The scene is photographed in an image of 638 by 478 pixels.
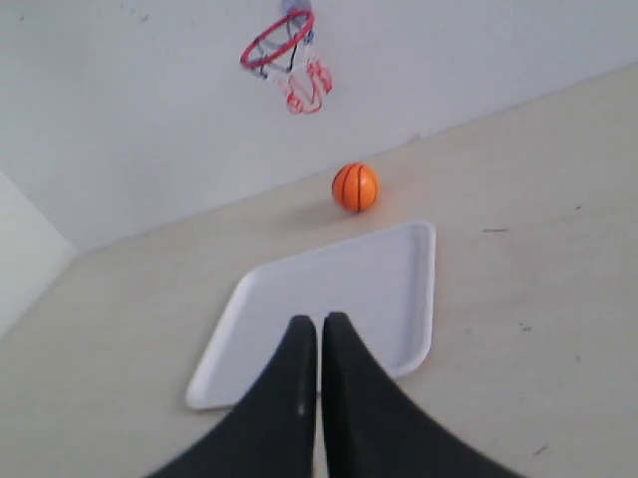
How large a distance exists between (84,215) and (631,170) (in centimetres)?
94.9

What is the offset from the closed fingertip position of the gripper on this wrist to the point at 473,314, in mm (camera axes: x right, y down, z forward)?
(128, 46, 285)

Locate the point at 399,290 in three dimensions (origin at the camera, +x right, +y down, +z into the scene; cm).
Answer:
(7.8, 6.8, 47.1)

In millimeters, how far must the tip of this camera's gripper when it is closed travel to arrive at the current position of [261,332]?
429

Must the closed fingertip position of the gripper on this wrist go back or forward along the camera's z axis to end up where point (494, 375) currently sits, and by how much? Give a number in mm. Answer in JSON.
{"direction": "forward", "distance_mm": 232}

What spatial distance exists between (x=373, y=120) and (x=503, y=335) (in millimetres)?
403

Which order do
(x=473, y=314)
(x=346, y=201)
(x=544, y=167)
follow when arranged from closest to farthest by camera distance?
(x=473, y=314) < (x=544, y=167) < (x=346, y=201)

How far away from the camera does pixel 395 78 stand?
652mm

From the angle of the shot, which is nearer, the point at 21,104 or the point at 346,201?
the point at 346,201

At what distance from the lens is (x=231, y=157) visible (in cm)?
81.5

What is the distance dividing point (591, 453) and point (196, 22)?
0.653 metres

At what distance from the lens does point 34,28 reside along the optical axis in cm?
75.9

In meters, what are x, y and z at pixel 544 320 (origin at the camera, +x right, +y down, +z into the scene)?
(0.168, 0.074, 0.366)

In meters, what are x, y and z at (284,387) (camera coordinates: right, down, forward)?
(-0.006, 0.028, 0.083)

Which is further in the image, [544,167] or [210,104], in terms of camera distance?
[210,104]

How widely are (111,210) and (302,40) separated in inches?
21.88

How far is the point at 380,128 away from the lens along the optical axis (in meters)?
0.706

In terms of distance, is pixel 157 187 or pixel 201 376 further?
pixel 157 187

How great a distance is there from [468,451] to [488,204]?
0.470 m

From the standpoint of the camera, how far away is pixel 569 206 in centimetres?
44.4

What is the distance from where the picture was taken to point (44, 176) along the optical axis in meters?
0.969

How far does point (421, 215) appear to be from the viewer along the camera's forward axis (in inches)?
21.72

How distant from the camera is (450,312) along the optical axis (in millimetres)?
420

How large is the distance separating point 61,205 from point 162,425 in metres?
0.670

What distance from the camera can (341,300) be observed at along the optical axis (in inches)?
19.88

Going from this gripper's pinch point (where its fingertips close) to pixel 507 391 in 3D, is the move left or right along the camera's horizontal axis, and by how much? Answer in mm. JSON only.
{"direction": "right", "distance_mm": 130}

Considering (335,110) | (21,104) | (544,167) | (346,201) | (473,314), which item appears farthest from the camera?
(21,104)
